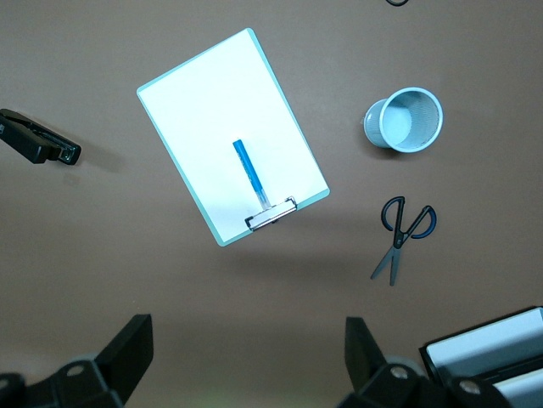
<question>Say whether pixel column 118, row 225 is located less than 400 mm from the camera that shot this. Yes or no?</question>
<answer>no</answer>
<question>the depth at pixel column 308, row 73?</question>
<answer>545 mm</answer>
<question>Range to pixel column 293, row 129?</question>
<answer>560 mm</answer>
